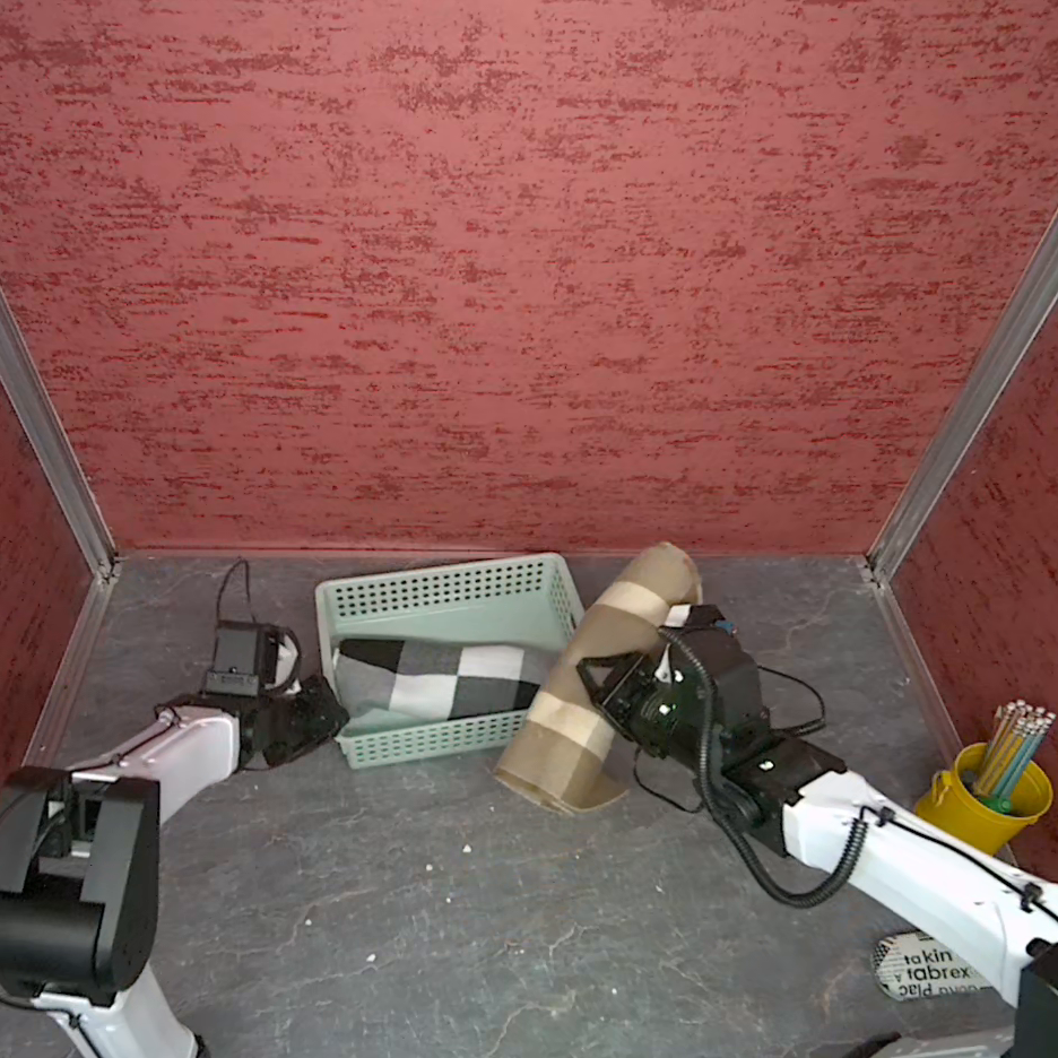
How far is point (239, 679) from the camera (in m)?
0.770
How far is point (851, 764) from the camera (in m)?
1.018
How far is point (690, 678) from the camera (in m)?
0.635
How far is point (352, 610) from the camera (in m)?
1.129
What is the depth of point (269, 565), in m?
1.223
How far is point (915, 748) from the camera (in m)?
1.040
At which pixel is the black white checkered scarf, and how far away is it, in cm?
(381, 683), 101.0 cm
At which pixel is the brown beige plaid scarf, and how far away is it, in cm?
(562, 755), 78.3 cm
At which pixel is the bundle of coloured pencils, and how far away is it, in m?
(1022, 726), 0.844 m
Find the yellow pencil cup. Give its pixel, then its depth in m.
(948, 801), 0.891 m
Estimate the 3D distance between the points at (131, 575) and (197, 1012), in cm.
65.0
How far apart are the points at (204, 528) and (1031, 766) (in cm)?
109.5
